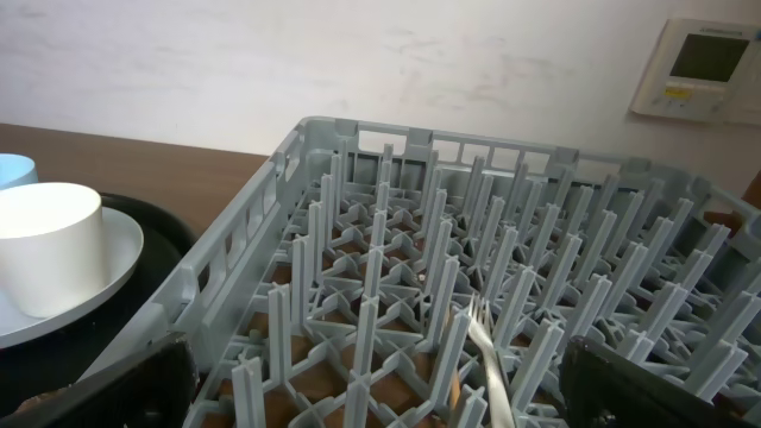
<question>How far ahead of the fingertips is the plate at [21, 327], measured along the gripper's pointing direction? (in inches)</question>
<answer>about 5.7 in</answer>
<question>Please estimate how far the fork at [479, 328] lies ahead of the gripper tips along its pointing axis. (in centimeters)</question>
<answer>about 16.8 cm</answer>
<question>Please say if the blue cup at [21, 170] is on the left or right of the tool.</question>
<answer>left</answer>
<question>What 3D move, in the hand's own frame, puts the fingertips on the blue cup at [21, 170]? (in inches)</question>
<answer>11.4 in left, 1.0 in down, 8.7 in forward</answer>
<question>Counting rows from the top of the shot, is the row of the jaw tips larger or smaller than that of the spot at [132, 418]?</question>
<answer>smaller</answer>
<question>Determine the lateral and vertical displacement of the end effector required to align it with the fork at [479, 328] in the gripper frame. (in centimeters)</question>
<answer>8.0 cm right, 13.9 cm down</answer>
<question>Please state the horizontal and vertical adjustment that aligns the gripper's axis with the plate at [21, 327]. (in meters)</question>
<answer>0.261 m left, 0.122 m down</answer>
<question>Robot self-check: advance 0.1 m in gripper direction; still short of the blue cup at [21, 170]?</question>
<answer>yes</answer>
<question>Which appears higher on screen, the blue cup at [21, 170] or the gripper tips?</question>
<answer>the blue cup at [21, 170]</answer>
